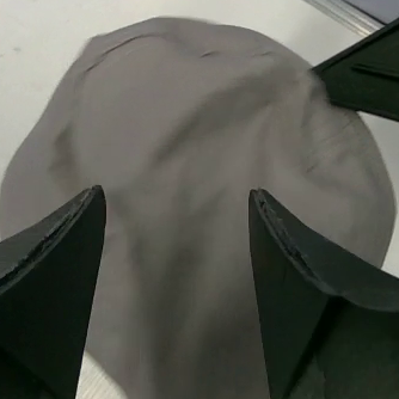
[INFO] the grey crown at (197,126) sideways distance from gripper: right by 0.6 centimeters
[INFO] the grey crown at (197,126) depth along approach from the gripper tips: 4.8 centimeters
